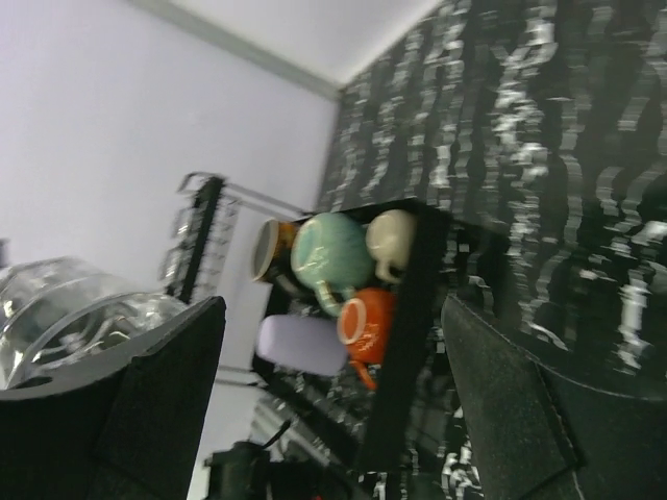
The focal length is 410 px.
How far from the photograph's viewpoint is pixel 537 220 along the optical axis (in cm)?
37.2

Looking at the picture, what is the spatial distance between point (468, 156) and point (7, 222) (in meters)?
0.74

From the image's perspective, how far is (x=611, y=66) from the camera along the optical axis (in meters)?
0.35

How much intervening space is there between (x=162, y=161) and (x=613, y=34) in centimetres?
73.5

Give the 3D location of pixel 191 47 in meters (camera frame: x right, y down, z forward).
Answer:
(-0.301, -0.426, 0.831)

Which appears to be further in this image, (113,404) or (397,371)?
(397,371)

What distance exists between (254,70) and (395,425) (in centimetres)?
79.5

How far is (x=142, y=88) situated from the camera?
2.577ft

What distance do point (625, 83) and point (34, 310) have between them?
512 millimetres

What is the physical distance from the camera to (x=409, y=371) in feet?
1.31

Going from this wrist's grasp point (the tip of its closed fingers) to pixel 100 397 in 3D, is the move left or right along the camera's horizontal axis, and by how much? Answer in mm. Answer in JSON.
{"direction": "left", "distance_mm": 40}

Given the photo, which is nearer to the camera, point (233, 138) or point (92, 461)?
point (92, 461)

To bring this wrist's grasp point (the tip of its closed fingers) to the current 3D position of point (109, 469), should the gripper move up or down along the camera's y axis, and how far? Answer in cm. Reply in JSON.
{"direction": "down", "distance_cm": 2.0}

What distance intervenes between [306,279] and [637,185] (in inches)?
14.32

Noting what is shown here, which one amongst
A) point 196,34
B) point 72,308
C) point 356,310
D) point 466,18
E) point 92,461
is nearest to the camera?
point 92,461

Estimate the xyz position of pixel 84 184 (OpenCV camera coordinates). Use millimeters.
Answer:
(-459, -127, 734)

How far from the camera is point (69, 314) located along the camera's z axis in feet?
1.02

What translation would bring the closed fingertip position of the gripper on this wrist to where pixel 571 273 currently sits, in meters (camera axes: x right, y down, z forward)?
(0.192, -0.004, 0.180)

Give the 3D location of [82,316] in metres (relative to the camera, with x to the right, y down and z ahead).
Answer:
(-0.196, 0.047, 0.311)

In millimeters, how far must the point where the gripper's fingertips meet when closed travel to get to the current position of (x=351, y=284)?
380

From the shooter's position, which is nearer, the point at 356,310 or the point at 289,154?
the point at 356,310

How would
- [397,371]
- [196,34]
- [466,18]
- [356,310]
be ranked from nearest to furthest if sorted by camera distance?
[397,371] < [356,310] < [466,18] < [196,34]

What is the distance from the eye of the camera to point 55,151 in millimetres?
716

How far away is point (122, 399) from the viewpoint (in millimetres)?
79

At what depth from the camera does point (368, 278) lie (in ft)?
1.76

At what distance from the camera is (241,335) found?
85.3 cm

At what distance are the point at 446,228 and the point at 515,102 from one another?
0.518 feet
